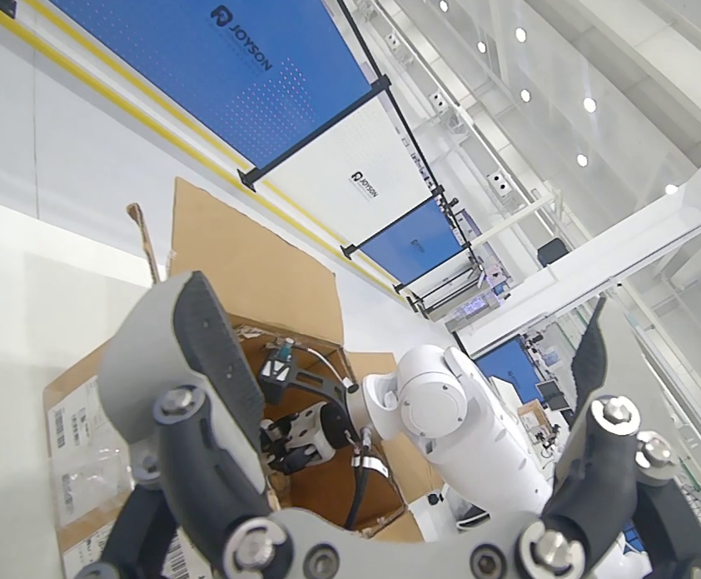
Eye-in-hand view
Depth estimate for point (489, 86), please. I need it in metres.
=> approximately 6.716 m
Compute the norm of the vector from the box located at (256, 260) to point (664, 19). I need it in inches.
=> approximately 251.9 in
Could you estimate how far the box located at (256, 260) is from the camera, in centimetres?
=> approximately 46.8 cm
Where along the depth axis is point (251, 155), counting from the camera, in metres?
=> approximately 2.561 m
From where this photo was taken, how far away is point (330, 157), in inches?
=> approximately 109.6 in
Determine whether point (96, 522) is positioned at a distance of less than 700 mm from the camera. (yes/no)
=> yes
